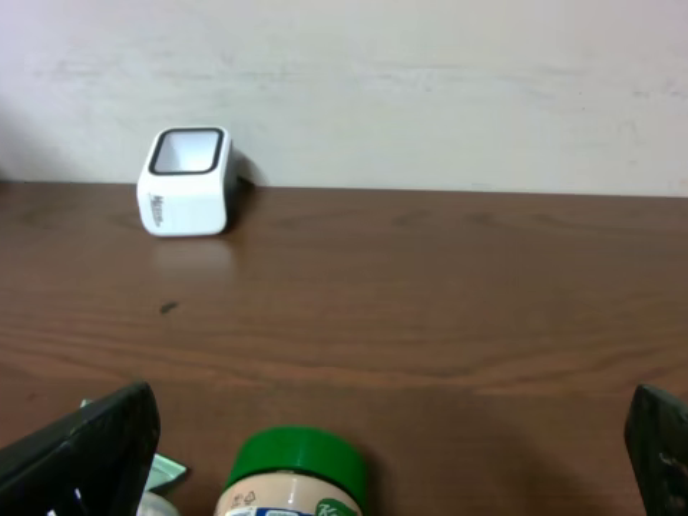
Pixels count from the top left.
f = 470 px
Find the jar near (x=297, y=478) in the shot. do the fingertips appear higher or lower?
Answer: higher
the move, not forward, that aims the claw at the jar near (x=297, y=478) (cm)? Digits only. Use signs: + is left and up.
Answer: (3.8, -9.4)
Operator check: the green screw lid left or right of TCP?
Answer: left
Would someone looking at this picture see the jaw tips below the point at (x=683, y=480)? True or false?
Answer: false
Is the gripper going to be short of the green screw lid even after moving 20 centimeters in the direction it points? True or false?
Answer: false
